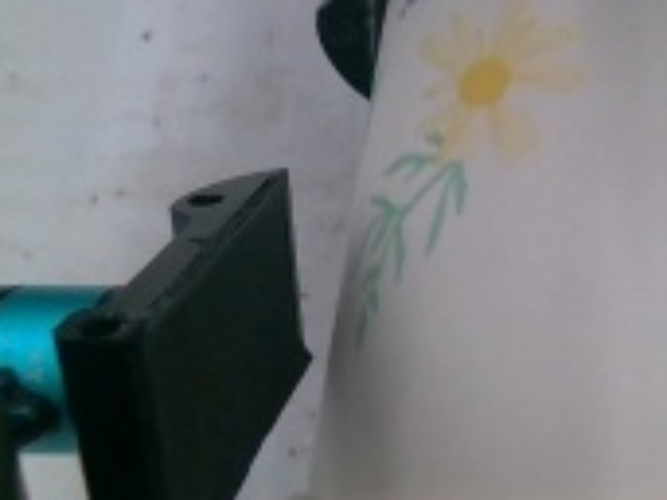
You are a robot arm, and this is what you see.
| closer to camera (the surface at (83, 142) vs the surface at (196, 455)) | The surface at (196, 455) |
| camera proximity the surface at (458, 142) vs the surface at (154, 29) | The surface at (458, 142) |
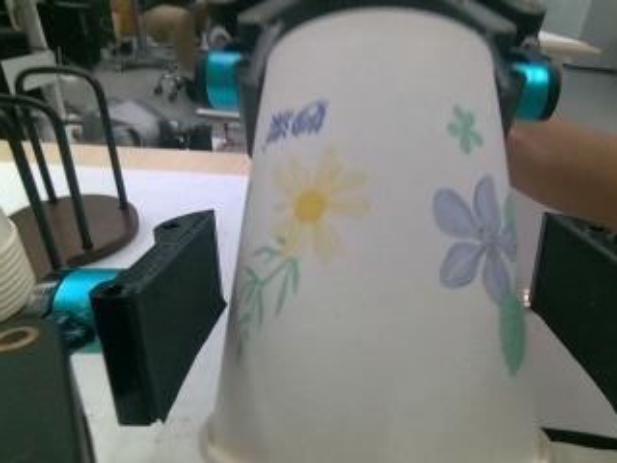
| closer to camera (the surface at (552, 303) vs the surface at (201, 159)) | The surface at (552, 303) |
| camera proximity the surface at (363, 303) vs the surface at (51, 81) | The surface at (363, 303) |
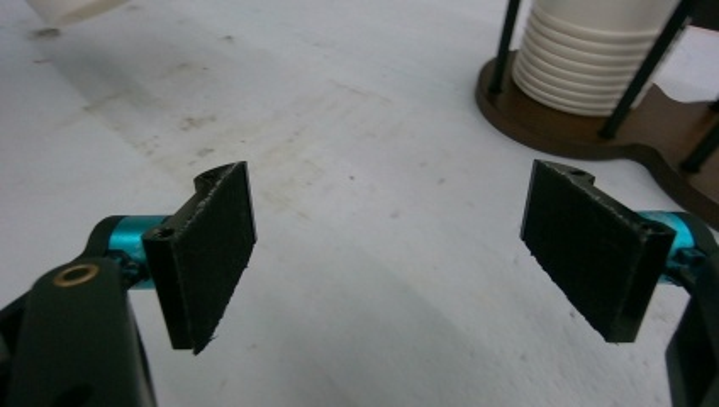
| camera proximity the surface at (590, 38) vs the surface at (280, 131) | The surface at (590, 38) |
